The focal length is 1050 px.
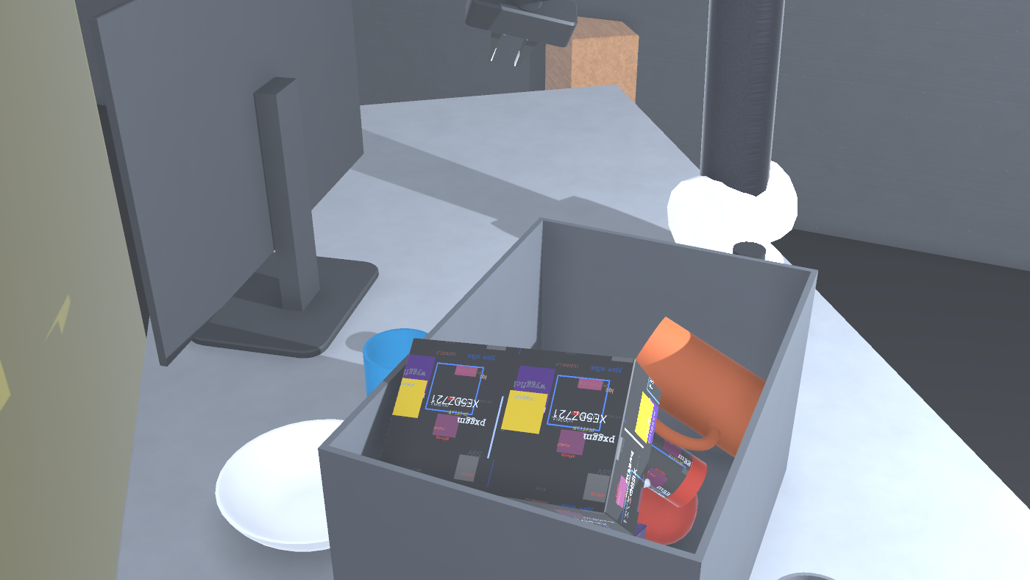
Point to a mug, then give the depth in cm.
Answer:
(700, 388), 86.3 cm

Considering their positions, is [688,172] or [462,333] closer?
[462,333]

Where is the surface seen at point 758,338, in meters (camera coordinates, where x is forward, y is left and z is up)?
(0.952, -0.221, -0.044)

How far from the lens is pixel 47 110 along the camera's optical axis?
141.8 cm

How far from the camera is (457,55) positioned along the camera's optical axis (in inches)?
138.47

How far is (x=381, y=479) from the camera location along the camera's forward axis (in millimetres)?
682

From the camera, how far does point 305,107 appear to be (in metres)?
1.261

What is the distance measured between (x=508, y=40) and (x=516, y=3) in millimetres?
1973

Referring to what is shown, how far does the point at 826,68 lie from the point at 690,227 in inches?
77.65

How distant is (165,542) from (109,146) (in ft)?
10.887

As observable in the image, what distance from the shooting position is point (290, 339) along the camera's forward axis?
47.18 inches

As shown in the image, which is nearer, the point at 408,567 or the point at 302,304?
the point at 408,567

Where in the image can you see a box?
(529, 426)

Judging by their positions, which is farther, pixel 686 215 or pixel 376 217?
pixel 376 217

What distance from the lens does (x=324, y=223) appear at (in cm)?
148.1

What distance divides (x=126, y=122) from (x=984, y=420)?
214.8cm

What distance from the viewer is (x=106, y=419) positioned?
5.129 feet

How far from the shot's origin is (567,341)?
3.420 ft

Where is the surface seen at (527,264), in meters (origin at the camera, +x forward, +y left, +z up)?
(0.975, -0.012, 0.024)
